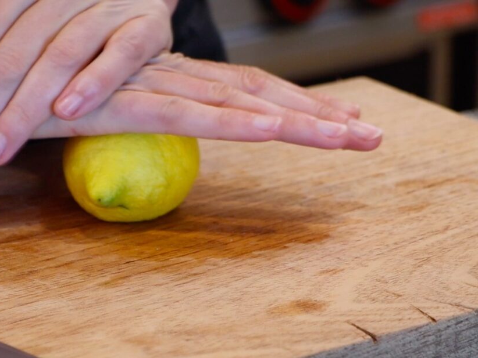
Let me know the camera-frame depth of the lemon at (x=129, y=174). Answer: About 520 millimeters
